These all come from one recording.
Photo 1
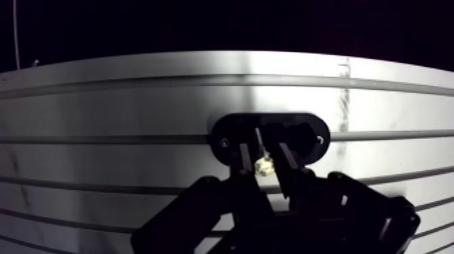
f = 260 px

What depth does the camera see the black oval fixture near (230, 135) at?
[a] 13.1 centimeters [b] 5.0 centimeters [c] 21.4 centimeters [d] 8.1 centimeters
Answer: [c]
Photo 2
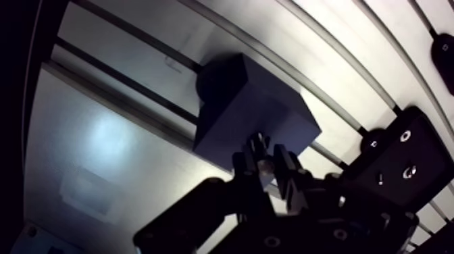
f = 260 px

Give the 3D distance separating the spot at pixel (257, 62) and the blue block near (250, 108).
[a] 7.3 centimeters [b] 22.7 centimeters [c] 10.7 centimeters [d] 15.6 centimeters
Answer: [a]
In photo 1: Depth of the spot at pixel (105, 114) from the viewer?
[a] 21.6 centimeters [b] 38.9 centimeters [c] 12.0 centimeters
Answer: [a]
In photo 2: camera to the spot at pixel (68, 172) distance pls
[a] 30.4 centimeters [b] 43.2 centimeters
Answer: [a]
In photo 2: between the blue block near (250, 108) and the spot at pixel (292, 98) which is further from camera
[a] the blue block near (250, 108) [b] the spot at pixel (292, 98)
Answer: [b]
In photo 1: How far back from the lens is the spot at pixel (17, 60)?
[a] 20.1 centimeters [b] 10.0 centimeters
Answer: [a]
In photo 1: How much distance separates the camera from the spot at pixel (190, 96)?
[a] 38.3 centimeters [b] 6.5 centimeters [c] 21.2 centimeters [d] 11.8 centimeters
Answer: [c]
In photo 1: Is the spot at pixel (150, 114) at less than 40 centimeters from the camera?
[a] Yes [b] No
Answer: [a]
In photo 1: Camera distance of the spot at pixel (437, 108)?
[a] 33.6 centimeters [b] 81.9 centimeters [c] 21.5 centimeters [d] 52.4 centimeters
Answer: [c]
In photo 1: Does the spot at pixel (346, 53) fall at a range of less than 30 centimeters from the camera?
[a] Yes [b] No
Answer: [a]
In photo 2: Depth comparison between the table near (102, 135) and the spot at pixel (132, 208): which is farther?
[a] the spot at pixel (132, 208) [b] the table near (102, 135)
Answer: [a]
